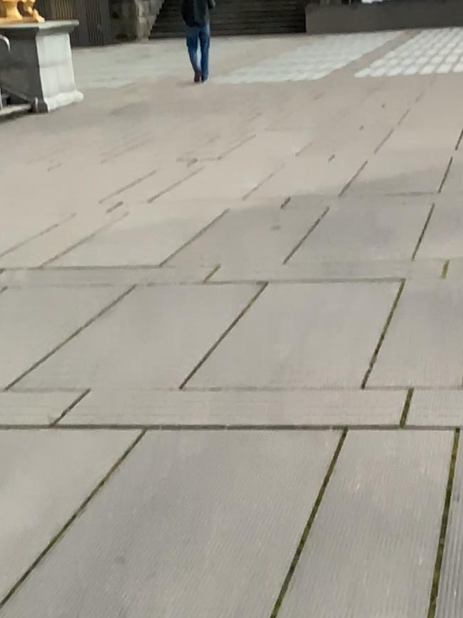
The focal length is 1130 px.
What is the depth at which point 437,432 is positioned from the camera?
3850mm

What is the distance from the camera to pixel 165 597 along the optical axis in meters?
2.95

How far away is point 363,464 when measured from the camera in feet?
12.0

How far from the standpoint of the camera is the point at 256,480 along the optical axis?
11.9ft

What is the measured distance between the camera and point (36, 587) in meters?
3.08

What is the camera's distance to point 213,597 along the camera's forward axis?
2.92 metres

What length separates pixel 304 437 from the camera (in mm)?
3929
